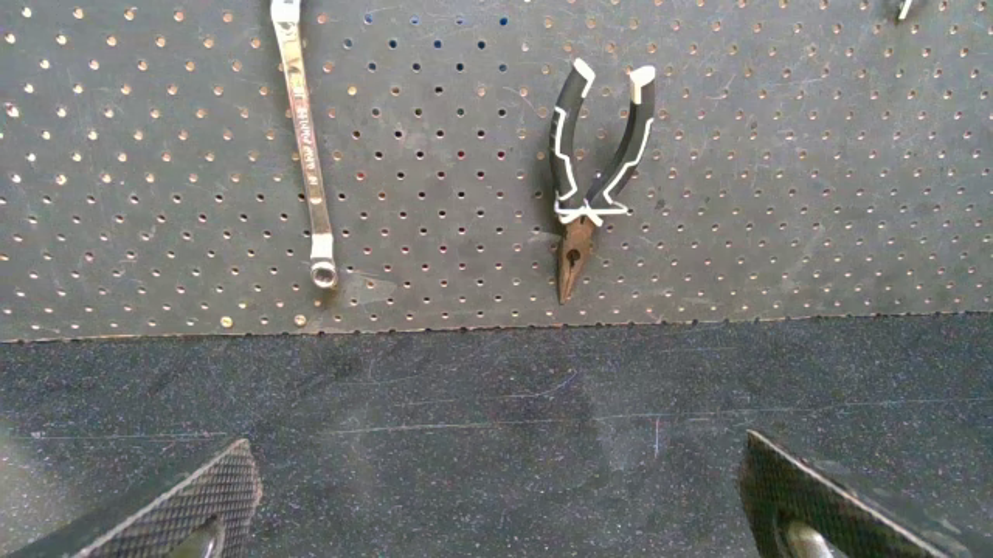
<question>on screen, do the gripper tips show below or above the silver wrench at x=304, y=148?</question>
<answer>Below</answer>
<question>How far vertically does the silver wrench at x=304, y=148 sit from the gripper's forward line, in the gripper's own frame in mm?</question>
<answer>10 millimetres up</answer>
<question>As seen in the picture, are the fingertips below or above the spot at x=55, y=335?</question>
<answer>Below</answer>
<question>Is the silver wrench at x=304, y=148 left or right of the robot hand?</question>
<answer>Left</answer>
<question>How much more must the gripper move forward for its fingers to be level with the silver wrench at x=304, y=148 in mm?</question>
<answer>230 millimetres</answer>
